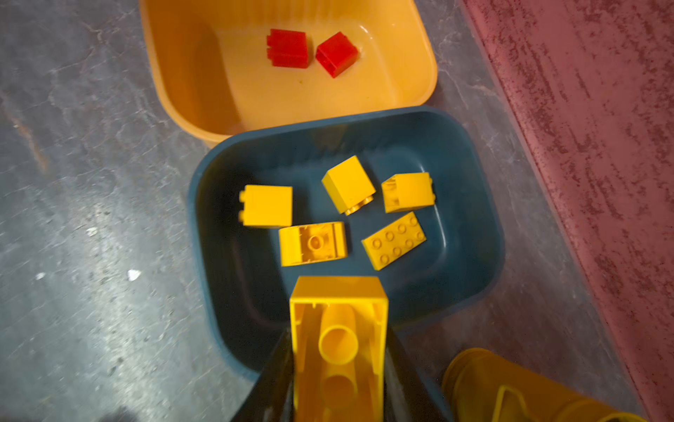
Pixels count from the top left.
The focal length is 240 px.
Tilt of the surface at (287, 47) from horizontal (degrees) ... 1
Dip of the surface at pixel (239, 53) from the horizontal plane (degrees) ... 2
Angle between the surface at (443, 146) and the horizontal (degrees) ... 80
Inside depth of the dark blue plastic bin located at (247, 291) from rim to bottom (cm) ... 6.6
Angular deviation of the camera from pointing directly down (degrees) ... 18
